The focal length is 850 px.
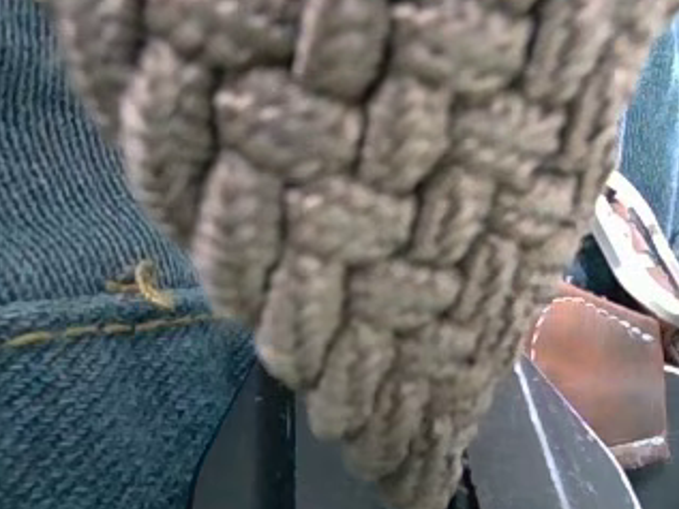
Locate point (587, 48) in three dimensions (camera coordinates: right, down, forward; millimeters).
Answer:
(15, -13, 52)

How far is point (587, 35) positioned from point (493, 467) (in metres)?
0.035

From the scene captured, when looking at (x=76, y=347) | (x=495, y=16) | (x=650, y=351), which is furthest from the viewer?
(x=650, y=351)

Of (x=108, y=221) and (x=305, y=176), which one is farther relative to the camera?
(x=108, y=221)

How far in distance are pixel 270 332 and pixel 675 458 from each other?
77 millimetres

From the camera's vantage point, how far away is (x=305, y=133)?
5.2 centimetres

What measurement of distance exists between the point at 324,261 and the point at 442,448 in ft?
0.059

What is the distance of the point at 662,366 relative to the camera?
115 mm

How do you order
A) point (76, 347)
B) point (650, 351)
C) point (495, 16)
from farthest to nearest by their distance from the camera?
1. point (650, 351)
2. point (76, 347)
3. point (495, 16)

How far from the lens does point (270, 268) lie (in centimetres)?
5.5

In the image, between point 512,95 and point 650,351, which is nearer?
point 512,95

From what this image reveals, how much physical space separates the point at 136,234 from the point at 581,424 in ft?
0.163

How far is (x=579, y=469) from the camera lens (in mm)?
70

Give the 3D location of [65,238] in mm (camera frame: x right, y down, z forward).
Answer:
(-28, -2, 84)

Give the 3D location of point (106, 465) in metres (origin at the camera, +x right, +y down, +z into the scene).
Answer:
(-0.023, 0.021, 0.082)

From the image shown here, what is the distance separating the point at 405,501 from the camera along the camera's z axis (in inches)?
2.53

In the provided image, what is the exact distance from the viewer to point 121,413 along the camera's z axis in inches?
3.34

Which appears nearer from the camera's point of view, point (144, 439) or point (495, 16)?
point (495, 16)

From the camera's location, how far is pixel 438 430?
0.201 feet

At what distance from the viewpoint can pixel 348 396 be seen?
5.8 cm

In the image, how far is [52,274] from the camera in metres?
0.082

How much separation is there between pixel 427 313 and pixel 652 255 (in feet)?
0.308

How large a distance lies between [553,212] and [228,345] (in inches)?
2.00
